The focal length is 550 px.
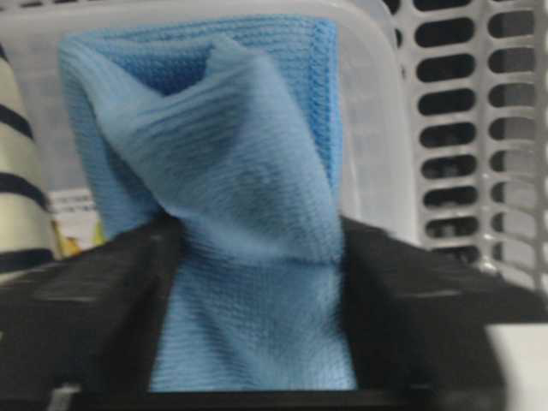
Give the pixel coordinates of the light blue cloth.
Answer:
(247,214)

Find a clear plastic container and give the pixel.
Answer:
[377,104]

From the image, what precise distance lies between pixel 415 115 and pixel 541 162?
47mm

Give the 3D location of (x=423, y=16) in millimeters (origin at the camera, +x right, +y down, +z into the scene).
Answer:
(55, -64, 186)

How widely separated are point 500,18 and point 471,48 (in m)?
0.01

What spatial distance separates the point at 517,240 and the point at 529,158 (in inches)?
1.26

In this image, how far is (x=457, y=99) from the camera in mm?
200

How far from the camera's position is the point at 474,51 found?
190 mm

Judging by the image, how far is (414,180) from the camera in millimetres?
206

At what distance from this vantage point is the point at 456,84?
0.636 feet

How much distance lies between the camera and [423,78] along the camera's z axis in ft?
0.65

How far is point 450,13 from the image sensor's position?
18.7 centimetres

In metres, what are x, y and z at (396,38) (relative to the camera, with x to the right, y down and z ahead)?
(0.046, -0.057, 0.189)

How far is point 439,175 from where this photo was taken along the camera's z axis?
210 millimetres

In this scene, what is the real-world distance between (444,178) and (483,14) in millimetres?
60

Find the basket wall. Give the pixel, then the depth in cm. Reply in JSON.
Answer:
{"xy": [479, 128], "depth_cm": 19.9}

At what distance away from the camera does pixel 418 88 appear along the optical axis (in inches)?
7.65
